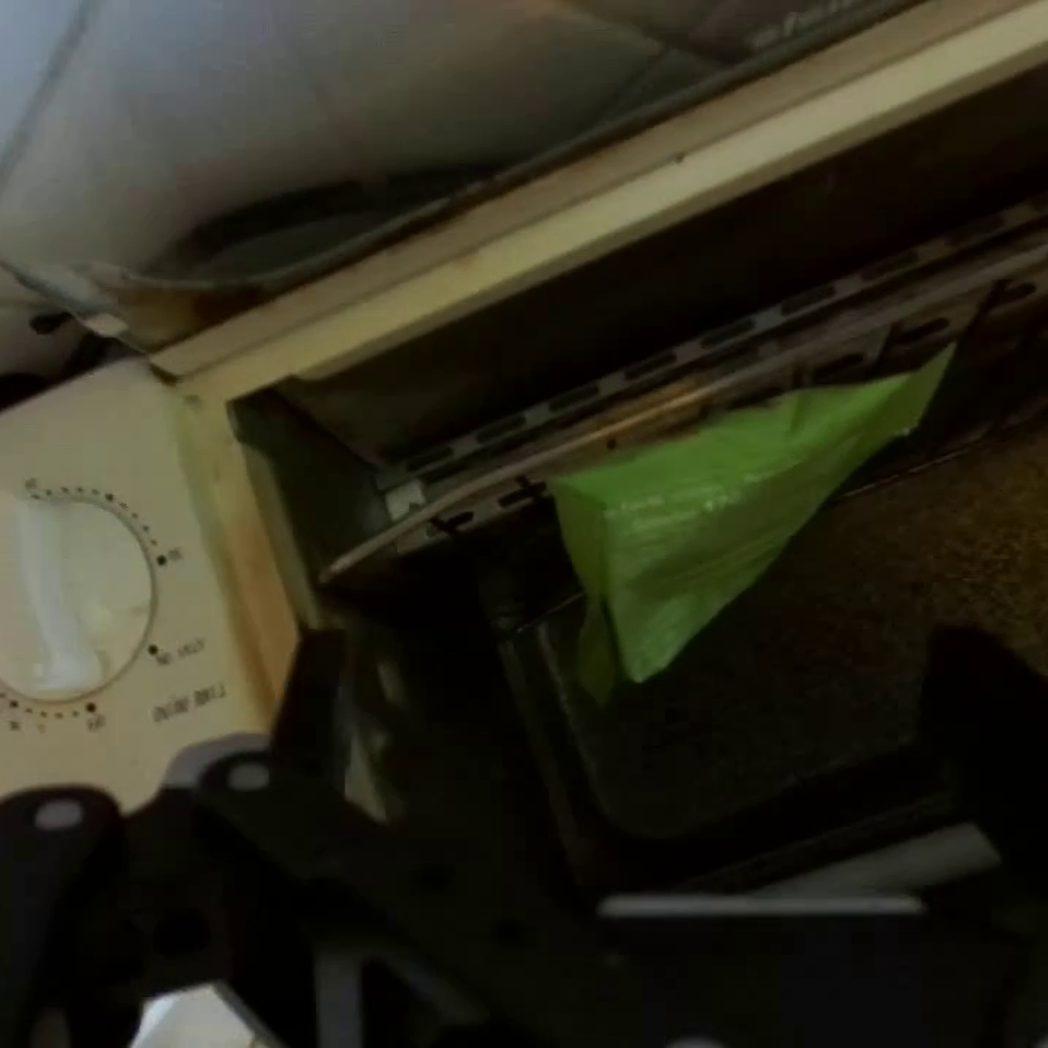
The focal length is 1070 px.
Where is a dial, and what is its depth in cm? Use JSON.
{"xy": [60, 558], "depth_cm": 20.2}
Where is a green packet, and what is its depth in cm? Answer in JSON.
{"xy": [681, 514], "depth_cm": 21.7}
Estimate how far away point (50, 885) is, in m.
0.10
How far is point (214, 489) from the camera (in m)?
0.21
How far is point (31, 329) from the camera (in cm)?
23.5
